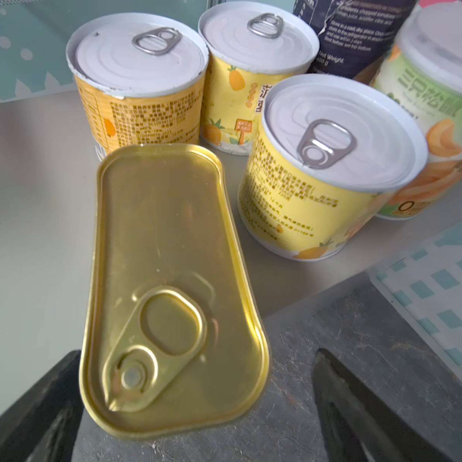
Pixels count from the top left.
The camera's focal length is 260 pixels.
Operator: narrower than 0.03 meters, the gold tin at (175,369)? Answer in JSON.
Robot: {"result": false}
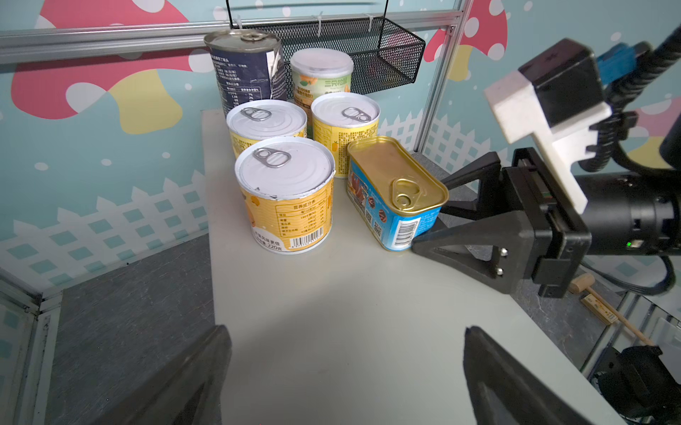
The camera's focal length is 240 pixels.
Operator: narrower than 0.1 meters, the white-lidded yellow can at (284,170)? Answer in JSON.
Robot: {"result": true}
